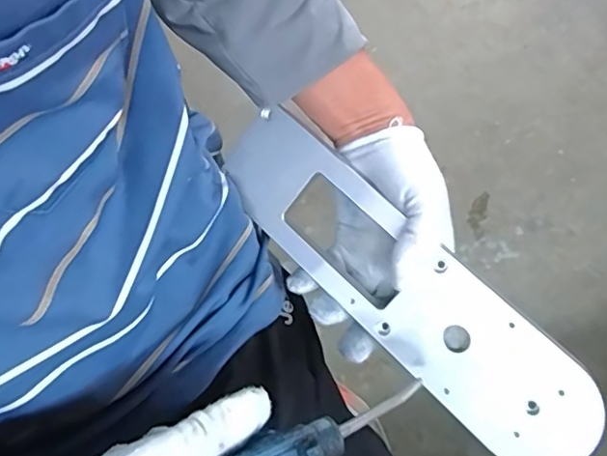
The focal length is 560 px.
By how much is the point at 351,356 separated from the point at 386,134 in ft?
0.516

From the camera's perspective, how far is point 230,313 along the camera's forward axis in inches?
14.97

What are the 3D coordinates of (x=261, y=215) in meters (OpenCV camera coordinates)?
(-0.033, -0.010, 0.426)

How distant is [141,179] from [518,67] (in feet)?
3.610

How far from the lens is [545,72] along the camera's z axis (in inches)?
47.34

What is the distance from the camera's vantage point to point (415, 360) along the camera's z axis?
1.282 feet

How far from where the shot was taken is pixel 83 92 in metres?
0.276

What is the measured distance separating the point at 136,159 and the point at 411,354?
0.730ft

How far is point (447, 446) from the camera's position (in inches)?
35.03

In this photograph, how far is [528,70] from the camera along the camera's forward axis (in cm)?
120.8

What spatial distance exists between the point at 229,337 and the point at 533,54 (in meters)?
1.103

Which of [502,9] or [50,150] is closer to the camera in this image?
[50,150]

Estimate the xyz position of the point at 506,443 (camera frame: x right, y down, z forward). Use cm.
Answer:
(12.8, 13.6, 37.0)

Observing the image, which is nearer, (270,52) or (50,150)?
(50,150)

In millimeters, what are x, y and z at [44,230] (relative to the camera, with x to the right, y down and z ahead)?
(-128, 1, 276)

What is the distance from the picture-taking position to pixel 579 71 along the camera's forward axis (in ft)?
3.936

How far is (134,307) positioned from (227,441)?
0.109 meters

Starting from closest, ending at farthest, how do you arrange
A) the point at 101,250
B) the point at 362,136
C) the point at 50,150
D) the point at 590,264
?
the point at 50,150 → the point at 101,250 → the point at 362,136 → the point at 590,264

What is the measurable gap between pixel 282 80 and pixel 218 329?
17.4 cm

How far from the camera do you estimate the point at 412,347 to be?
39.2 cm

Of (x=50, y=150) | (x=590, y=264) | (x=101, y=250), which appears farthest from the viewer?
(x=590, y=264)

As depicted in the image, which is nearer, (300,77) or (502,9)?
(300,77)

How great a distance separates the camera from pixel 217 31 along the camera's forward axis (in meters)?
0.376
